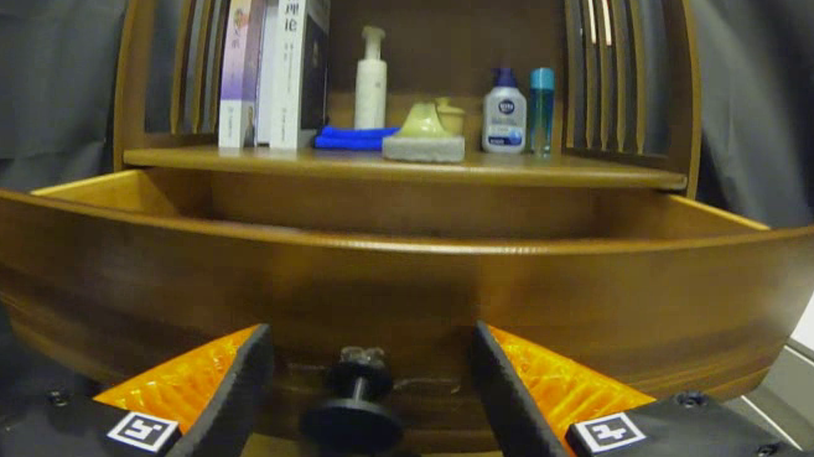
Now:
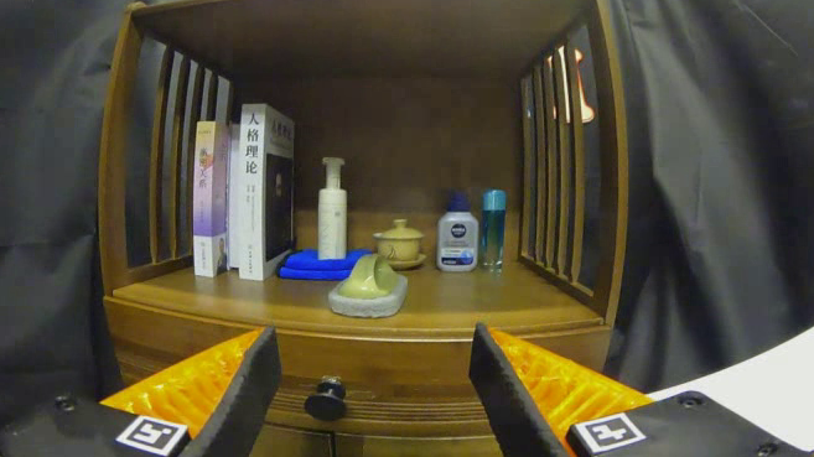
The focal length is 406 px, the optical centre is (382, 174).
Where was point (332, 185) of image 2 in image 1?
[372, 56]
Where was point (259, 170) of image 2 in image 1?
[299, 29]
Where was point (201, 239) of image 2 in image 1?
[229, 104]
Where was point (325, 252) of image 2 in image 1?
[363, 122]
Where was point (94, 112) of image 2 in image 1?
[112, 20]
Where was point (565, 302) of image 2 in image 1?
[632, 169]
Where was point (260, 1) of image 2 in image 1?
out of view
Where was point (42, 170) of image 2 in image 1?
[55, 78]
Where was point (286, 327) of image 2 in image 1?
[333, 170]
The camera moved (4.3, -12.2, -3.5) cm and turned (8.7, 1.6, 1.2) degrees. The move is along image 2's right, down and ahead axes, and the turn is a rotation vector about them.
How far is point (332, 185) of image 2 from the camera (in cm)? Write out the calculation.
Same point in image 1: (372, 56)
Lens distortion: too large to triangulate
Estimated depth ≈ 62.2 cm
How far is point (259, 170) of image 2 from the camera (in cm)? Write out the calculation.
Same point in image 1: (299, 29)
Lens distortion: too large to triangulate
Estimated depth ≈ 52.3 cm
